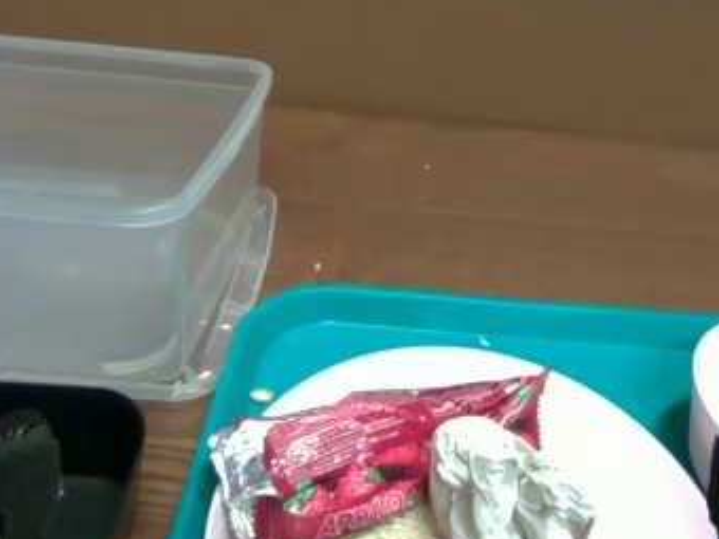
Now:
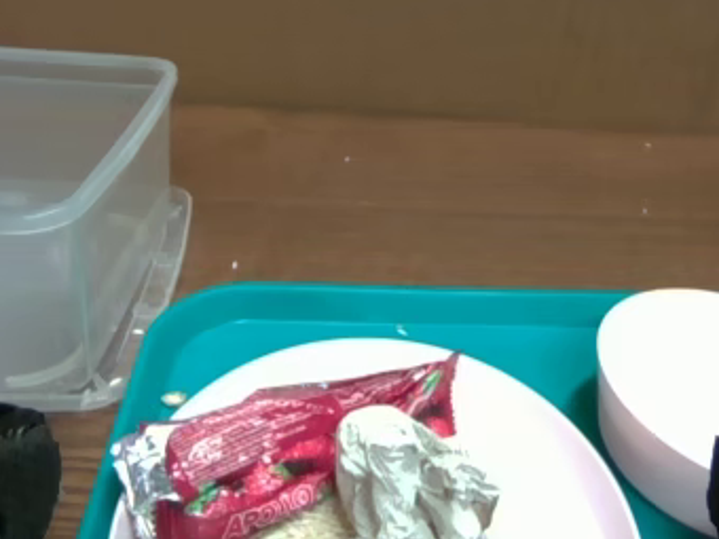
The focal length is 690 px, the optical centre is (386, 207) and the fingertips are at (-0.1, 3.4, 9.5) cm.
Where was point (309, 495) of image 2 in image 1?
[400, 501]
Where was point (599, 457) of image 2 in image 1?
[691, 482]
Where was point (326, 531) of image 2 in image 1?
[417, 538]
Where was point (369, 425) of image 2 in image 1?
[468, 436]
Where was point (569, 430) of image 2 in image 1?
[661, 452]
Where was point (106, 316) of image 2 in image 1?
[197, 309]
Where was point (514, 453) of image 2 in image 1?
[609, 473]
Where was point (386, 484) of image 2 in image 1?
[487, 496]
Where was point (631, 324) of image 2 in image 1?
out of view
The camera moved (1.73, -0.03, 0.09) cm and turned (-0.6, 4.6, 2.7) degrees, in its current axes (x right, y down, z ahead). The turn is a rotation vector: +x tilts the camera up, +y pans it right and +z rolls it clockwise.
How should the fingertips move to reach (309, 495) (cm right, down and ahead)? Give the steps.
Match in image 1: (400, 501)
Lens distortion: small
Without the rotation = (400, 501) rotated by (0.6, -4.6, -2.7) degrees = (358, 493)
Shift in x = 358 − 309 = 49 px
Pixels from centre = 358 − 386 = -28 px
Depth = (focal length × move right − pixels from centre × move ahead) / shift = (690 × 1.73 − (-28) × 0.09) / 49 = (1193.7 − (-2.52)) / 49 = 1196.22 / 49 = 24.4 cm
Right of the camera = (x − centre x) × depth / focal length = (309 − 386) × 24.4 / 690 = -2.7 cm
Down from the camera = (y − centre y) × depth / focal length = (495 − 207) × 24.4 / 690 = 10.2 cm
Offset = (right, down, depth) − fingertips = (-2.7, 10.2, 24.4) − (-0.1, 3.4, 9.5) = (-2.6, 6.8, 14.9) cm
If I closed now, would that point be between the fingertips? no
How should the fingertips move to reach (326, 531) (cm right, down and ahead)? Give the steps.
Match in image 1: (417, 538)
Lens distortion: small
Without the rotation = (417, 538) rotated by (0.6, -4.6, -2.7) degrees = (377, 528)
Shift in x = 377 − 326 = 51 px
Pixels from centre = 377 − 386 = -9 px
Depth = (focal length × move right − pixels from centre × move ahead) / shift = (690 × 1.73 − (-9) × 0.09) / 51 = (1193.7 − (-0.81)) / 51 = 1194.51 / 51 = 23.4 cm
Right of the camera = (x − centre x) × depth / focal length = (326 − 386) × 23.4 / 690 = -2.0 cm
Down from the camera = (y − centre y) × depth / focal length = (531 − 207) × 23.4 / 690 = 11.0 cm
Offset = (right, down, depth) − fingertips = (-2.0, 11.0, 23.4) − (-0.1, 3.4, 9.5) = (-1.9, 7.6, 13.9) cm
If I closed now, would that point be between the fingertips? no
